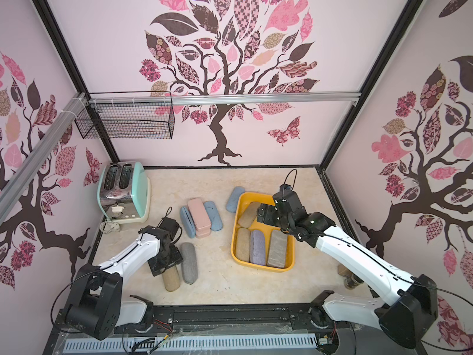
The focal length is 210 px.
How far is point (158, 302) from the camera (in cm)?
79.5
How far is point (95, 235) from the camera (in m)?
1.023
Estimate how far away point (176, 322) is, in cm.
76.0
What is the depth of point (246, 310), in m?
0.783
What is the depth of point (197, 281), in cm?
84.0
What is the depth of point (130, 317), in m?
0.583
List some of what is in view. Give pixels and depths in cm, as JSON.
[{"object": "mint chrome toaster", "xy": [123, 188], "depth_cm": 89.6}, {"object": "white toaster power cord", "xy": [106, 227], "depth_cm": 99.0}]
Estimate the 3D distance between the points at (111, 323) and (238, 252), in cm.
53.6
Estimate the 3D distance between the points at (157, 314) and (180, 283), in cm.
12.7
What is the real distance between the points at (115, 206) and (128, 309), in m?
0.462
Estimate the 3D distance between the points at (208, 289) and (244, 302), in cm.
14.0
